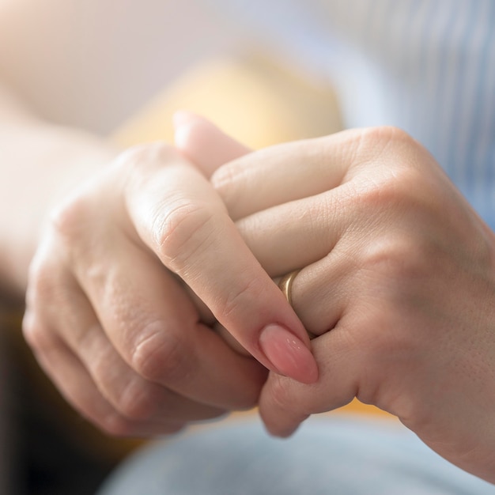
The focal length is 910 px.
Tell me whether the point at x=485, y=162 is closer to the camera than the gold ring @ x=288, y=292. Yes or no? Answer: no
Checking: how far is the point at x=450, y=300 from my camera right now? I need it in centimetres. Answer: 22.3 cm
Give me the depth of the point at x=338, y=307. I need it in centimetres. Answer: 22.8 cm
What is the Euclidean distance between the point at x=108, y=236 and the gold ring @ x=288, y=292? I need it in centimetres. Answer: 5.8 cm
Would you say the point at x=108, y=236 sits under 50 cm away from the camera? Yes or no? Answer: yes
